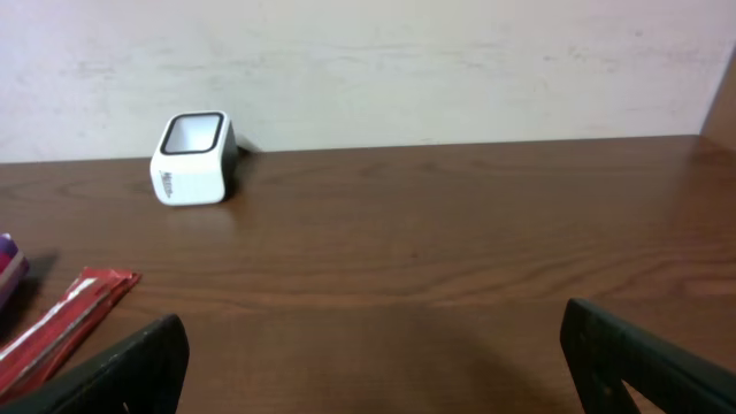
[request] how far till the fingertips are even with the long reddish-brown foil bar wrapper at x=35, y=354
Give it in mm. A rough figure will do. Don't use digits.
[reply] One hundred twenty-four millimetres.
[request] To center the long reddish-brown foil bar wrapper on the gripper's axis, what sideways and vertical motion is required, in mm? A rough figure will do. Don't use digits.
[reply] Left by two hundred thirty-seven millimetres, down by one hundred thirty-seven millimetres.
